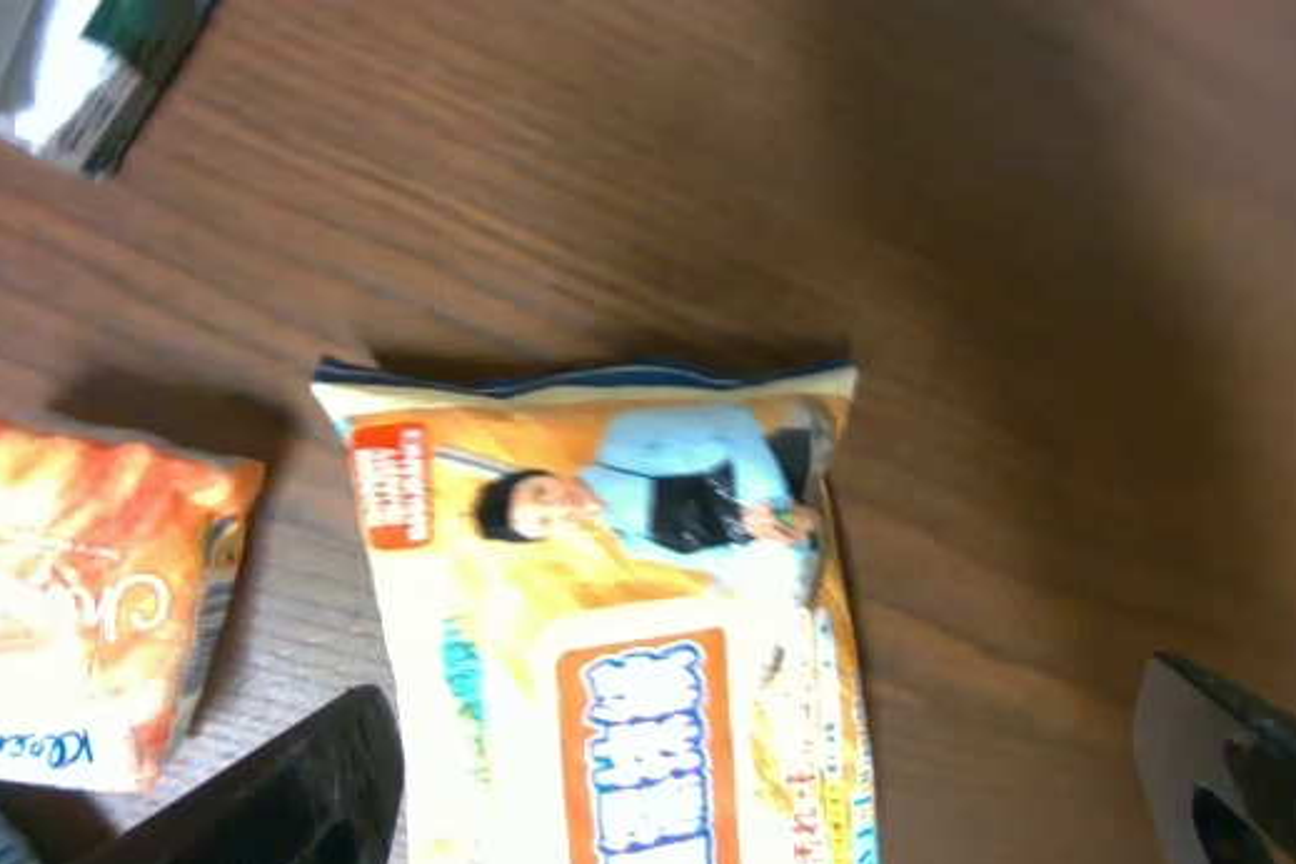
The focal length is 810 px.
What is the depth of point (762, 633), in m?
0.196
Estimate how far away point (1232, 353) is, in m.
0.278
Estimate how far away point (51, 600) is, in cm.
15.8
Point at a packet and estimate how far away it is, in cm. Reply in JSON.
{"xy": [595, 503], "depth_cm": 18.2}
